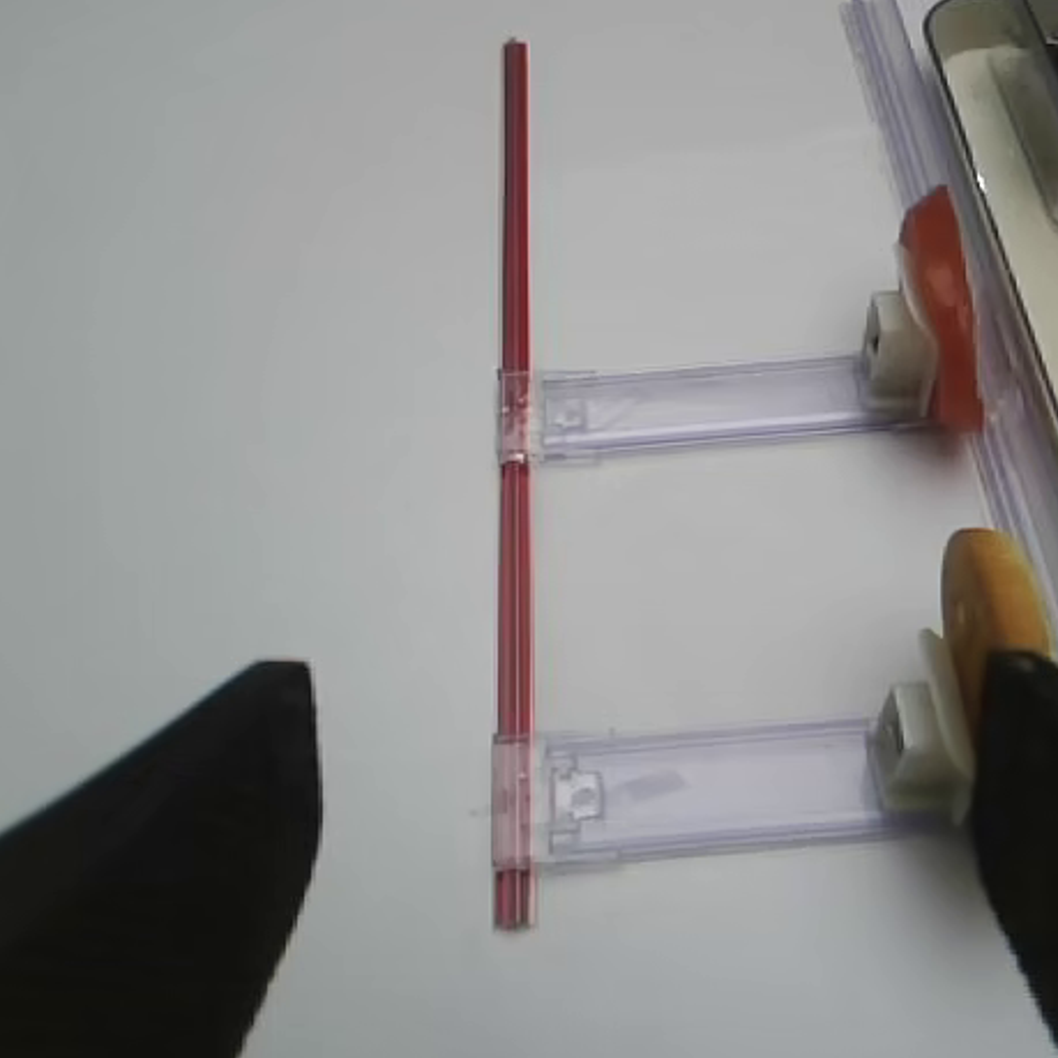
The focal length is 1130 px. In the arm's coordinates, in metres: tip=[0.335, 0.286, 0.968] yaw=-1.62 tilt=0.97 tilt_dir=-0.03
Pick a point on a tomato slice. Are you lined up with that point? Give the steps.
Tomato slice: at (941, 307)
Spot straight below the gripper: (667, 1034)
Offset right in the image ≈ 0.092 m
Offset up in the image ≈ 0.198 m
Image right, in the arm's axes = (cos(yaw), sin(yaw)) = (cos(-1.62), sin(-1.62)) = (-0.049, -0.999)
Image up, in the arm's axes = (-sin(yaw), cos(yaw)) = (0.999, -0.049)
Move = offset right × image right + offset up × image up = 0.092 × (-0.049, -0.999) + 0.198 × (0.999, -0.049) = (0.193, -0.102) m
Target = tip + move = (0.335, 0.286) + (0.193, -0.102) = (0.528, 0.184) m
Distance to move = √(0.193² + (-0.102)²) = 0.218 m
Lined up (within 0.02 m)? 0.218 ≥ 0.02, so no
